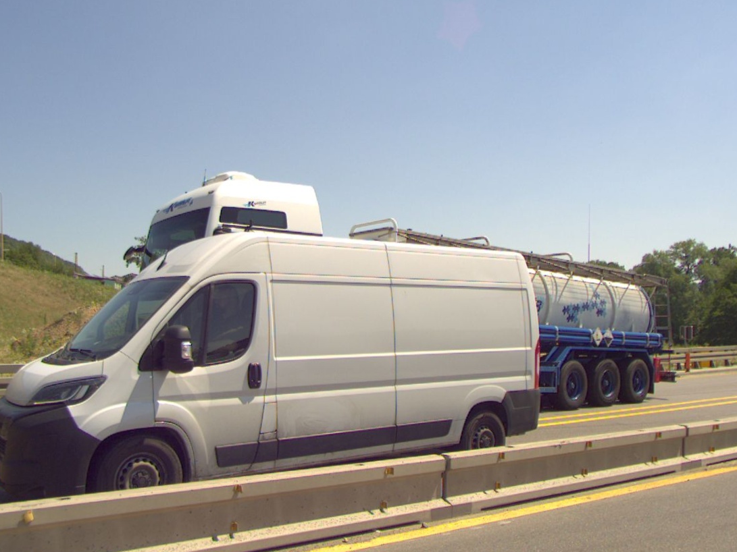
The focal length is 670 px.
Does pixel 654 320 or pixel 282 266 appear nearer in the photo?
pixel 282 266

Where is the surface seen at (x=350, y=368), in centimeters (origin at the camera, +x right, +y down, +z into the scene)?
(-17, 85, 639)

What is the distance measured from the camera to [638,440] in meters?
7.67

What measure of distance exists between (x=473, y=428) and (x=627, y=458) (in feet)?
5.46

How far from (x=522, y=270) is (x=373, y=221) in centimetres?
515

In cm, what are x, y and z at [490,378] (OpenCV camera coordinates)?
(137, 113, 770)

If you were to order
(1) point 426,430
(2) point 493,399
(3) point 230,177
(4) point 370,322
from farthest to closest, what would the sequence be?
(3) point 230,177
(2) point 493,399
(1) point 426,430
(4) point 370,322

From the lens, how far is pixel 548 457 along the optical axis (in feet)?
21.9

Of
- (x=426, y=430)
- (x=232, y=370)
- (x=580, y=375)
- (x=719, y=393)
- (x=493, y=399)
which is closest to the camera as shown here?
(x=232, y=370)

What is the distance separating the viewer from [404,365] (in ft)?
22.4

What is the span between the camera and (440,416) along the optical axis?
7.16 m

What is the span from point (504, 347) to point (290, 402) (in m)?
2.98

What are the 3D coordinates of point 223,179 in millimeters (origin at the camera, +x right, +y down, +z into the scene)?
(-2374, -1511, 10767)

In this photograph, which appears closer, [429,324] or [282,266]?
[282,266]

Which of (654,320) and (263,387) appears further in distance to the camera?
(654,320)

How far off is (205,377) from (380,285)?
2103 mm

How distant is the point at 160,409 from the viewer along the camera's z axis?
16.8 feet

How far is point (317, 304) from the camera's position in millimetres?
6227

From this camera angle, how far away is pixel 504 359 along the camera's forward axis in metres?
7.88

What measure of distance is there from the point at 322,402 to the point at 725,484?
4.19m

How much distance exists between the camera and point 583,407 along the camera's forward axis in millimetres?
13640

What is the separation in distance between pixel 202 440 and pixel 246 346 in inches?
35.8

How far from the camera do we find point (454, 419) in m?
7.27
